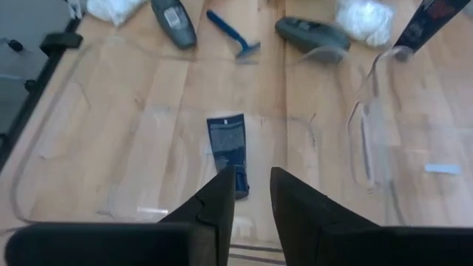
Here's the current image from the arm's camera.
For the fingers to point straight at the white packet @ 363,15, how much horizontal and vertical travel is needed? right by 177 millimetres, up by 97 millimetres
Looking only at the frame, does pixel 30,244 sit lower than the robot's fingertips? yes
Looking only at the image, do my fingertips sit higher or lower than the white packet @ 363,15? lower
